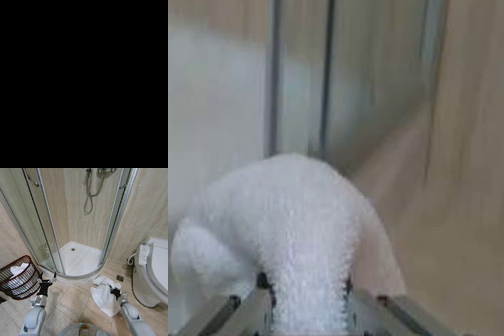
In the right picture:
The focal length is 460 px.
In terms of distance from the camera, does the surface at (360, 304) exceed the towel @ (286, 227)? Return a boolean. false
In terms of distance from the camera, does the surface at (196, 24) exceed the surface at (258, 325)? Return a boolean. true
In terms of distance from the camera, does the surface at (482, 76) exceed the surface at (244, 193)? Return a boolean. true
How far away does the surface at (447, 44) sit from the point where this was shot? 90.6 centimetres
Say whether the surface at (444, 79) is located less than 70 centimetres from the camera that shot this. Return a boolean. false
